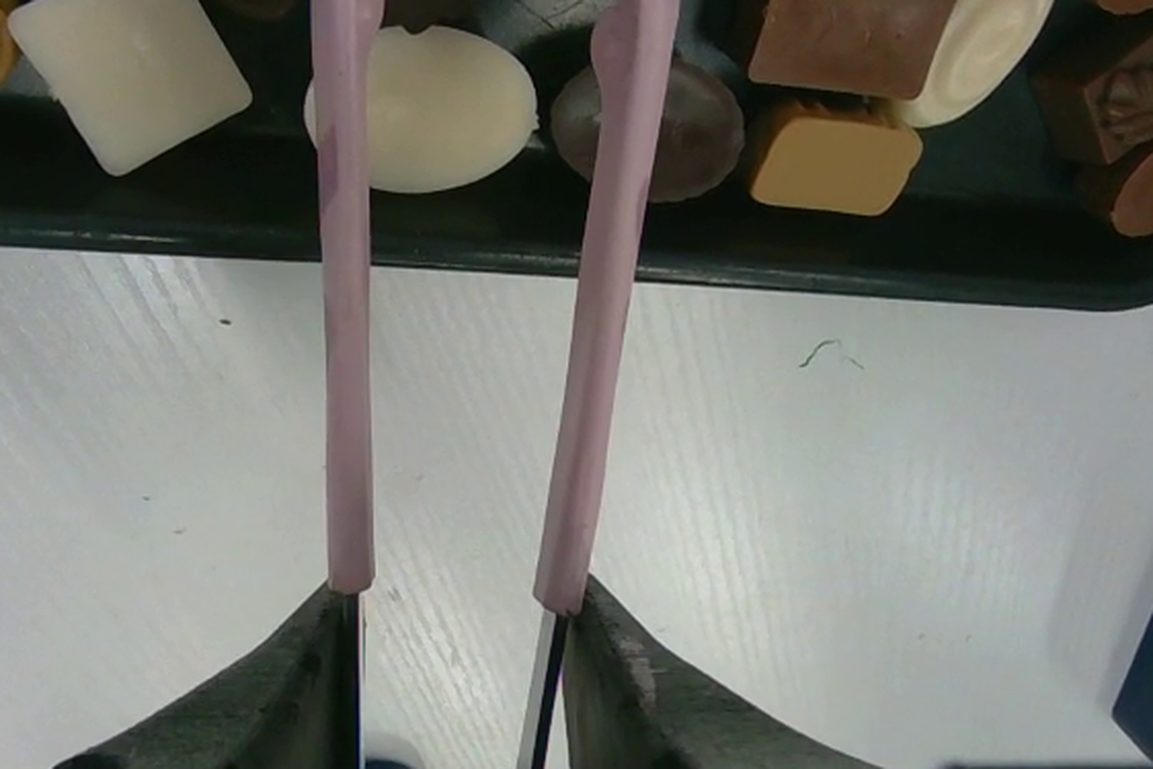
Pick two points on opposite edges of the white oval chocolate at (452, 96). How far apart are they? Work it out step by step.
Physical size ≈ 2.5 cm
Opposite edges: (452, 29), (452, 187)
Apparent size = 187 - 29 = 158 px
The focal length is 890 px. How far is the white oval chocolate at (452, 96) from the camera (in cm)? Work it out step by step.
Distance from the camera = focal length * physical size / apparent size = 890 * 2.5 / 158 = 14.1 cm
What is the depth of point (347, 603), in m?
0.124
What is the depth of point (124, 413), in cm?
19.1
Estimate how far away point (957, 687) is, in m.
0.325
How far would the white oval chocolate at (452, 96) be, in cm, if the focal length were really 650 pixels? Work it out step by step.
Distance from the camera = focal length * physical size / apparent size = 650 * 2.5 / 158 = 10.3 cm
